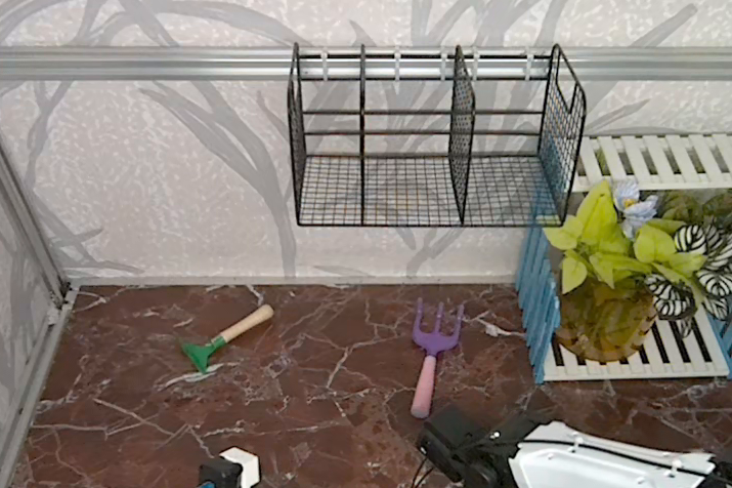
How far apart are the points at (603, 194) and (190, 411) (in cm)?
63.1
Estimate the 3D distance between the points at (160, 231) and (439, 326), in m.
0.468
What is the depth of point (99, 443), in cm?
104.6
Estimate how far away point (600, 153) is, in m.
1.003
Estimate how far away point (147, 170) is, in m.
1.108
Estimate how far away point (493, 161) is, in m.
1.129
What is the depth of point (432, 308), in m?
1.187
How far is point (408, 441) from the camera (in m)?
1.045
